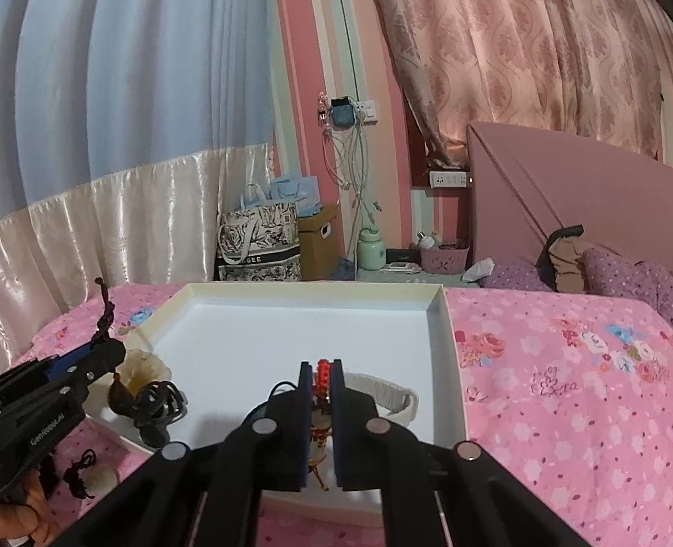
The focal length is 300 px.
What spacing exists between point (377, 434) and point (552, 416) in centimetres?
19.5

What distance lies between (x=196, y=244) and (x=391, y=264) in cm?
76.9

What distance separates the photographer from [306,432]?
0.250ft

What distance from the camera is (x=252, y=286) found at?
0.360m

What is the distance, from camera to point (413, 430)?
0.186m

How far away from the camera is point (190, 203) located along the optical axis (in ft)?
2.215

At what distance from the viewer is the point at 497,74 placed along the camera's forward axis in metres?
0.814

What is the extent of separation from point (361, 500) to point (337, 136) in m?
1.176

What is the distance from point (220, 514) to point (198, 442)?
0.186m

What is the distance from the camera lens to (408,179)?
1108 mm

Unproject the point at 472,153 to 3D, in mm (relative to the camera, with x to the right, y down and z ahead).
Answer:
(490, -435, 921)

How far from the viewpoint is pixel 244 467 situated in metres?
0.056

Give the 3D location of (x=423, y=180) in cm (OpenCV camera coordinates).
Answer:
(34.4, -36.8, 109.3)

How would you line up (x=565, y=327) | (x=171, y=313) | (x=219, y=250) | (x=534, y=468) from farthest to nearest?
1. (x=219, y=250)
2. (x=171, y=313)
3. (x=565, y=327)
4. (x=534, y=468)

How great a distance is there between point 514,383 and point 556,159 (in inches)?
42.54

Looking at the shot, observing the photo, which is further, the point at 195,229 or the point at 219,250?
the point at 219,250

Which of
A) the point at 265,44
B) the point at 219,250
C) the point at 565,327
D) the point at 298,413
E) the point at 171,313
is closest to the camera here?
the point at 298,413

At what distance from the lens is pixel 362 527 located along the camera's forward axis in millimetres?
124

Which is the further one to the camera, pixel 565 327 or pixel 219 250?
pixel 219 250

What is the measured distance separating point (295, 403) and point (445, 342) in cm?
19.4

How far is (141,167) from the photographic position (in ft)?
1.779

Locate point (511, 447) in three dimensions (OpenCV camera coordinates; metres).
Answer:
(0.126, 0.119, 0.154)
